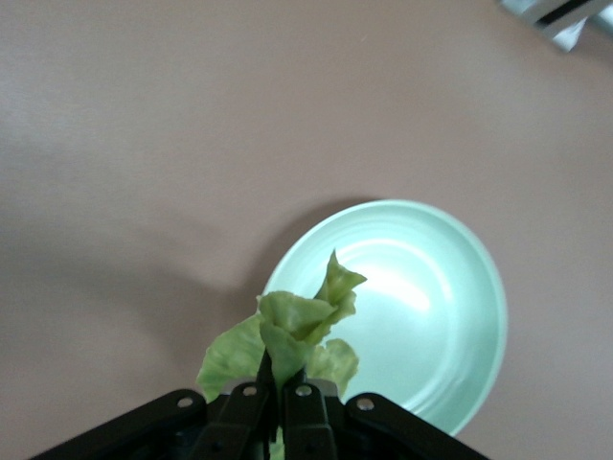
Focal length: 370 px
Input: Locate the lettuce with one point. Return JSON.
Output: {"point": [292, 335]}
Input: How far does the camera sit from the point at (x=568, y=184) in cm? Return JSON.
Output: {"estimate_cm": 32.6}
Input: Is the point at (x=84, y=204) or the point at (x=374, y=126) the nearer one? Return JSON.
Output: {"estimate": "point at (x=84, y=204)"}
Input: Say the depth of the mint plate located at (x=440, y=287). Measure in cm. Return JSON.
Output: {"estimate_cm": 29.1}
